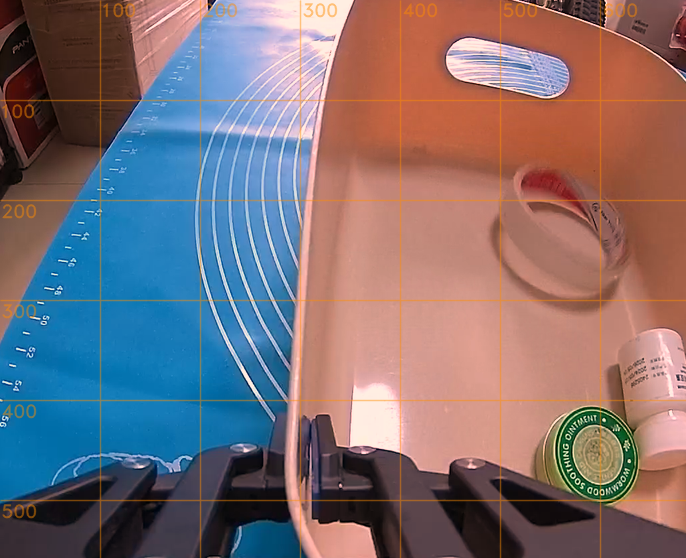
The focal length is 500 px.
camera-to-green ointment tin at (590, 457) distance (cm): 18
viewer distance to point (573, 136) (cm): 30
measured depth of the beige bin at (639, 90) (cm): 25
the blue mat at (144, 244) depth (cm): 26
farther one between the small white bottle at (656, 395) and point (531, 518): small white bottle at (656, 395)
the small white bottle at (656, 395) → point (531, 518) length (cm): 17
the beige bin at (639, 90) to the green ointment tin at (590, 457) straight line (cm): 22
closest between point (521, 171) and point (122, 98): point (521, 171)
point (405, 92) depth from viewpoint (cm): 29
